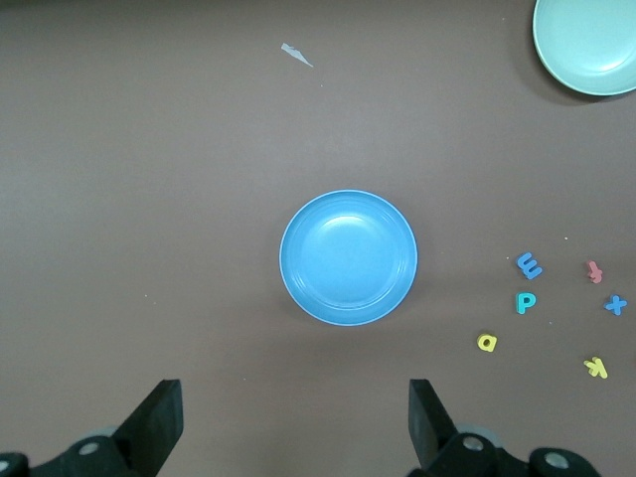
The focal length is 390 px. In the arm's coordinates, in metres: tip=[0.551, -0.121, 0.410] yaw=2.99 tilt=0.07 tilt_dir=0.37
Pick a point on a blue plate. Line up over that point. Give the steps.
Blue plate: pixel (348, 245)
Spot straight below the gripper: (330, 250)
Offset right in the picture: about 0.025 m
Offset up in the picture: about 0.007 m
Picture right, in the arm's axes = (cos(yaw), sin(yaw)) = (cos(2.99), sin(2.99)) = (-0.989, 0.151)
Picture up, in the arm's axes = (-sin(yaw), cos(yaw)) = (-0.151, -0.989)
Move = offset right * picture right + offset up * picture up = 0.025 * (-0.989, 0.151) + 0.007 * (-0.151, -0.989) = (-0.026, -0.003) m
Target = tip + move = (0.551, -0.121) + (-0.026, -0.003) = (0.525, -0.124) m
Distance to move = sqrt((-0.026)^2 + (-0.003)^2) = 0.026 m
Lined up before the move (within 0.02 m)? 0.026 >= 0.02, so no
